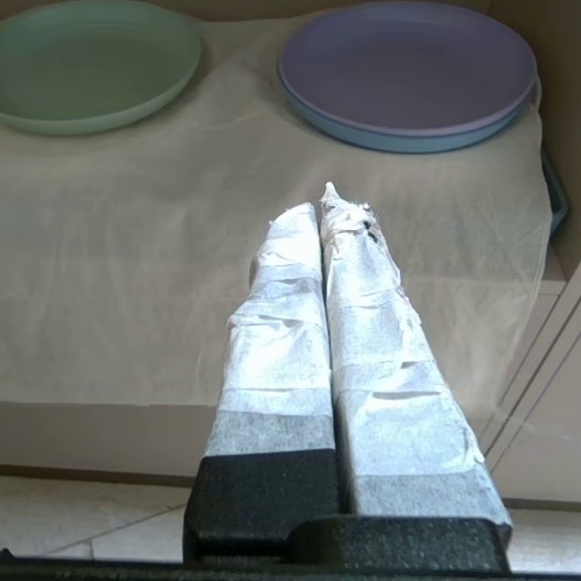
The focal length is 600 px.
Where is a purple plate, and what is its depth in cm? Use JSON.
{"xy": [405, 66], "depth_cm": 48.9}
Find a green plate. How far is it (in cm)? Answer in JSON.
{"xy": [85, 62], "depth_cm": 50.9}
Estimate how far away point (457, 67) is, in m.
0.481
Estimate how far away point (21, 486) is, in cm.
70.4
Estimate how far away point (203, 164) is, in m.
0.430
